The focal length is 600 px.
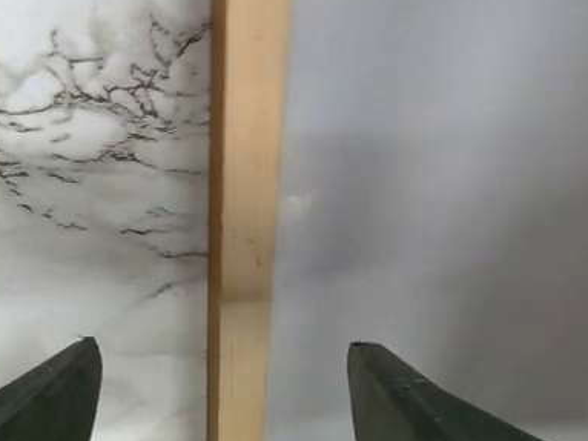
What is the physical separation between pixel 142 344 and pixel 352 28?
0.373 feet

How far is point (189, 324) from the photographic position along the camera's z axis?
190 mm

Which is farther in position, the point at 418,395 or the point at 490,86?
the point at 490,86

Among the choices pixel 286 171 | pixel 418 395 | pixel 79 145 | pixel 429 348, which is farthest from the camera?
pixel 429 348

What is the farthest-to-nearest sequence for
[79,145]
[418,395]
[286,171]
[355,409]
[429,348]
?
[429,348], [286,171], [79,145], [355,409], [418,395]

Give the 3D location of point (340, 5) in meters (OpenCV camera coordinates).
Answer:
(0.012, -0.058, 0.170)

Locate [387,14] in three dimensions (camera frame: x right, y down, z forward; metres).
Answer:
(0.026, -0.057, 0.175)

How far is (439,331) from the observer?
8.80 inches

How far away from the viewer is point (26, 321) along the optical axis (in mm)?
173

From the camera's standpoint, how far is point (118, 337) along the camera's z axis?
0.184 m

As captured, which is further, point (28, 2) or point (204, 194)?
point (204, 194)

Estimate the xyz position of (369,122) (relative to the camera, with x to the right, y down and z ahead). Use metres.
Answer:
(0.022, -0.029, 0.185)

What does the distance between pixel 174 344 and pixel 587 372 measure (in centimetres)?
17.8

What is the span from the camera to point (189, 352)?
0.194 m

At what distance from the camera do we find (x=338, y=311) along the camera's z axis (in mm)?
206

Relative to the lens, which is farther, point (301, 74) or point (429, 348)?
point (429, 348)

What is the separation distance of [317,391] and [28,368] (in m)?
0.100

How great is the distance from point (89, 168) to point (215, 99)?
4.0 cm

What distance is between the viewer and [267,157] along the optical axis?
157mm

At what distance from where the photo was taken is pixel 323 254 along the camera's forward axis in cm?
19.6

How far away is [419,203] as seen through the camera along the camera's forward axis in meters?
0.200

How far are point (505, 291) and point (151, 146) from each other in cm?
14.0

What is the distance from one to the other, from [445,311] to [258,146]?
0.346 ft
